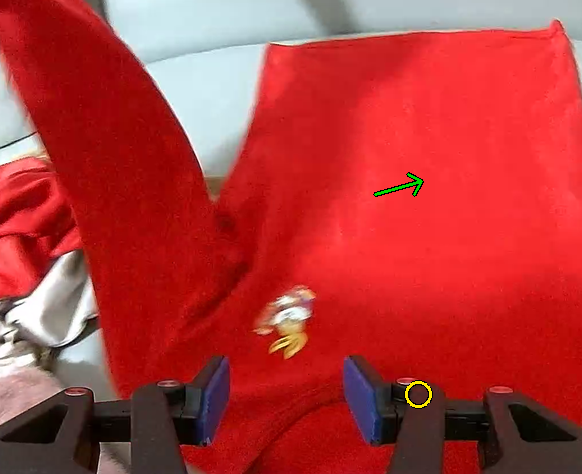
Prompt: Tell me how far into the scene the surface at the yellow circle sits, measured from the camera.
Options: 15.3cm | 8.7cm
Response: 8.7cm

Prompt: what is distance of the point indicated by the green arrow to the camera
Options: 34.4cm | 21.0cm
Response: 34.4cm

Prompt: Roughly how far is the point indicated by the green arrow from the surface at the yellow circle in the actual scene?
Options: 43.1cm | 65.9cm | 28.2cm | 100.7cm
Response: 28.2cm

